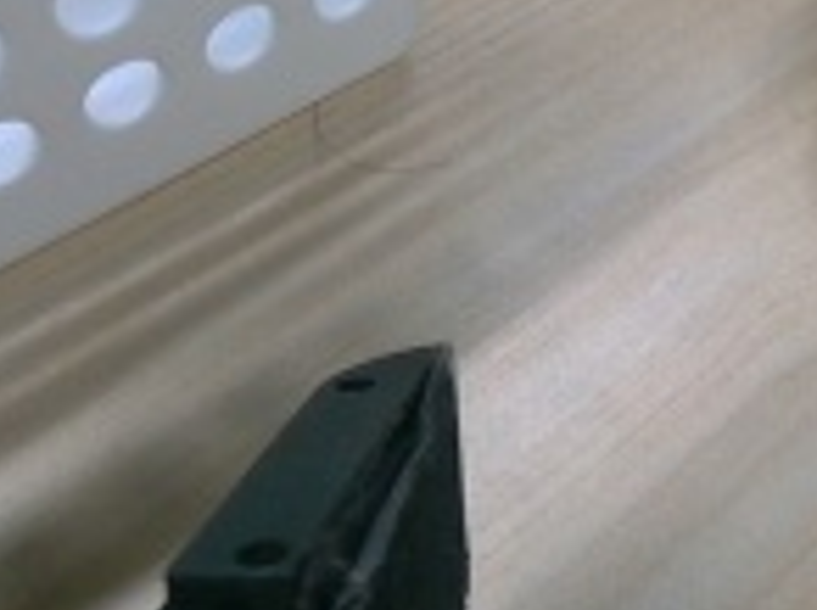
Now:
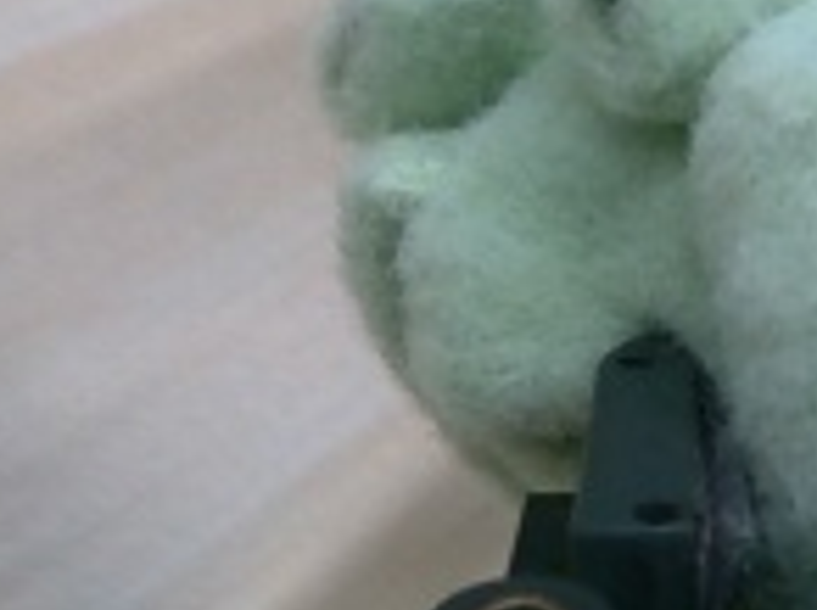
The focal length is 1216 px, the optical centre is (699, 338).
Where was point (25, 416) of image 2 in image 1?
[560, 14]
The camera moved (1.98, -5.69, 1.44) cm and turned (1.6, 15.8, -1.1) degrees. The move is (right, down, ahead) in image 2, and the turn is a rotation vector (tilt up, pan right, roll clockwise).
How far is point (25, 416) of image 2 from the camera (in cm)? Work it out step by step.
In image 1: (560, 14)
Lens distortion: small
Without the rotation = (560, 14) rotated by (-1.6, -15.8, 1.1) degrees = (209, 22)
Shift in y = 22 - 416 = -394 px
Pixels from centre = 22 - 338 = -316 px
Depth = (focal length × move down - pixels from centre × move ahead) / shift = (1216 × (-5.69) - (-316) × 1.44) / (-394) = (-6919.04 - (-455.04)) / (-394) = -6464 / (-394) = 16.4 cm
